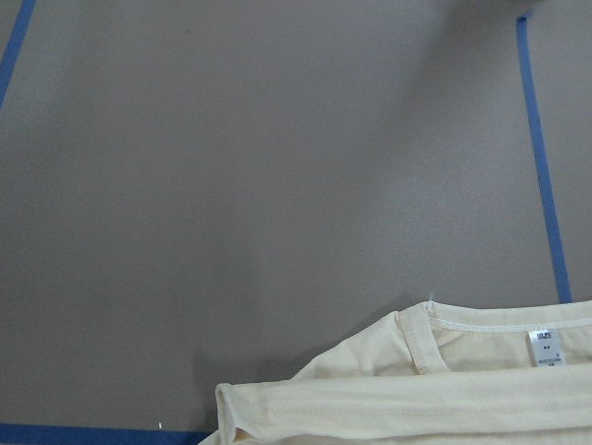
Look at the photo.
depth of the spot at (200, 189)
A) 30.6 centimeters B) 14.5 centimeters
A
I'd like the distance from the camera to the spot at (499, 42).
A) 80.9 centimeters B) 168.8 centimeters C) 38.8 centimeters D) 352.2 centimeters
C
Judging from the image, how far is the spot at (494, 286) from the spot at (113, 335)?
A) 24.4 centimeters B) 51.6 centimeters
A
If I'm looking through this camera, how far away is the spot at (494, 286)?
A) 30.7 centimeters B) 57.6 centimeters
A
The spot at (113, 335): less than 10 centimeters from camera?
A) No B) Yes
A
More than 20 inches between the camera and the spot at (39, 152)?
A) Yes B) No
B
